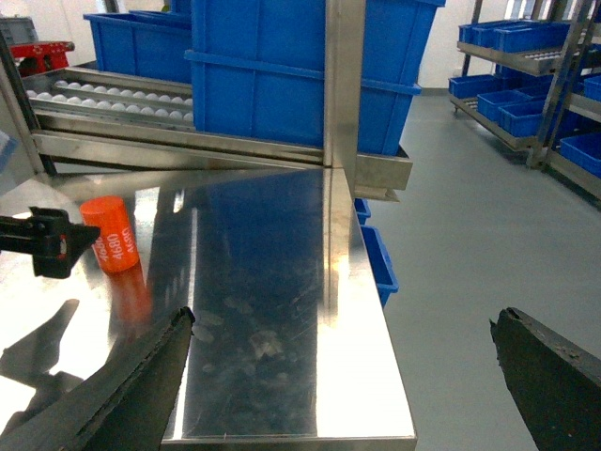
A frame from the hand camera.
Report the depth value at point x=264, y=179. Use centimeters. 72.9cm
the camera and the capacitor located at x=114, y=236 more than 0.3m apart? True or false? true
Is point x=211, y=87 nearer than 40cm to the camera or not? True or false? false
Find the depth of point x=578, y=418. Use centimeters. 7.2cm
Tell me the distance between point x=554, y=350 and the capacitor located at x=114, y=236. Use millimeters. 457mm
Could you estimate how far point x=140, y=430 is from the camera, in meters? 0.079m
